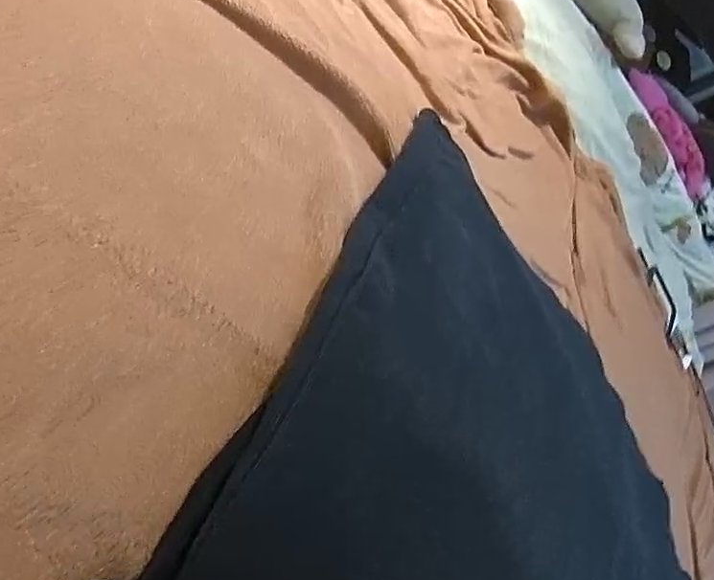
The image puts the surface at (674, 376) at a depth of 75.9 cm.
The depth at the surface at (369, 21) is 45.6 cm.
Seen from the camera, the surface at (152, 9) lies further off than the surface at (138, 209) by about 5.9 cm.
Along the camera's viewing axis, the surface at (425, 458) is 18.9 cm out.
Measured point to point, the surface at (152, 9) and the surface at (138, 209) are 11.3 cm apart.
